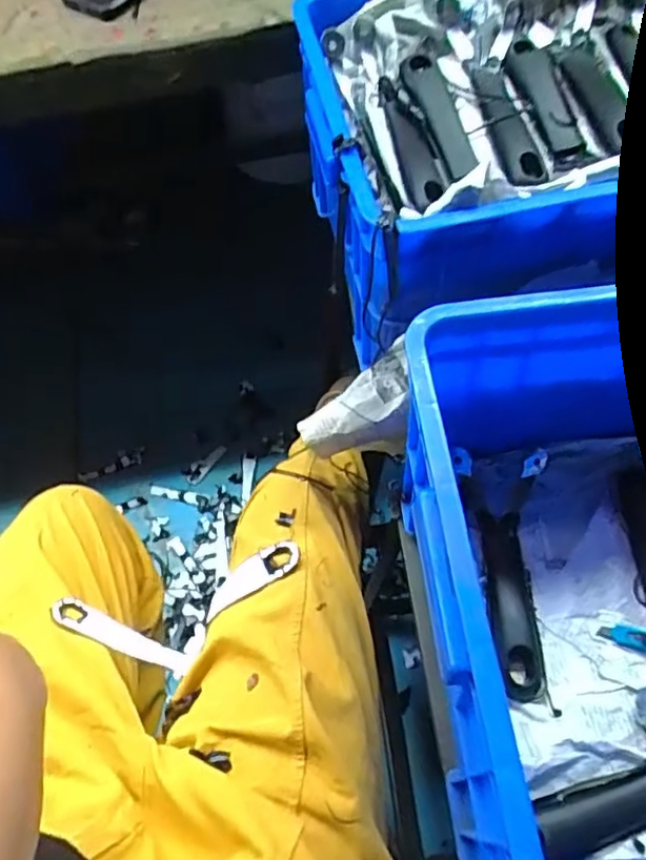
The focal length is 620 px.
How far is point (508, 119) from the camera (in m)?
0.549
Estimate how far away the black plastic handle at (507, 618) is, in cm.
50.5
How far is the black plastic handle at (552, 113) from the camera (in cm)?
57.6
